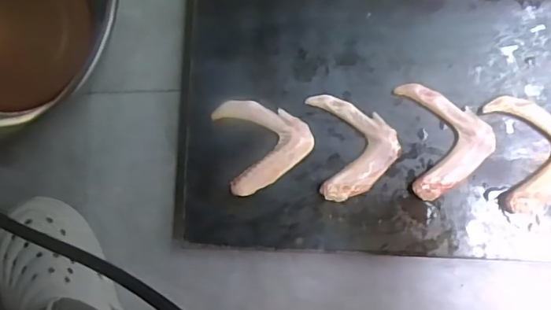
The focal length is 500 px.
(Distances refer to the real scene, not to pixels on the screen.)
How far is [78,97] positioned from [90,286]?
9.03 inches

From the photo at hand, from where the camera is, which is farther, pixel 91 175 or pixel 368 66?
pixel 91 175

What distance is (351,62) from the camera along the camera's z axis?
55.3 centimetres

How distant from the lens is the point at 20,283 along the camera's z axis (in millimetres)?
543

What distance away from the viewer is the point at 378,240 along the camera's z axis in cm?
52.2

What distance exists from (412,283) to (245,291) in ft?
0.64

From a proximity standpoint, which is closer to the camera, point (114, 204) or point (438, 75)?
point (438, 75)

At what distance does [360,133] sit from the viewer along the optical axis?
53.6cm

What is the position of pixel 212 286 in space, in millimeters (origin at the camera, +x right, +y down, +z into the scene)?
(-73, 151, 572)

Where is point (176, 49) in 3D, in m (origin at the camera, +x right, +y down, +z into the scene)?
(-0.126, -0.134, 0.637)

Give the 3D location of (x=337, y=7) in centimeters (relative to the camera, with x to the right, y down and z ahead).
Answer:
(6.9, -16.4, 55.3)

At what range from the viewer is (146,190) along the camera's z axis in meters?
0.61

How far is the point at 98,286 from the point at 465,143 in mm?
427

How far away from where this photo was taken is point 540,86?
1.743 feet

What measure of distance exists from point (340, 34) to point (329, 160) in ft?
0.46

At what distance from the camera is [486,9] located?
0.54m

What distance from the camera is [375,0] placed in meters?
0.55

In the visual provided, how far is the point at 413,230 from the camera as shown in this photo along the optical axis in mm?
523

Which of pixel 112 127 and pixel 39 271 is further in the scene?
pixel 112 127

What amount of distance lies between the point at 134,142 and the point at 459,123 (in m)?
0.38

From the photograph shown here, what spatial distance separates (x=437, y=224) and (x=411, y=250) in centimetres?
3.9
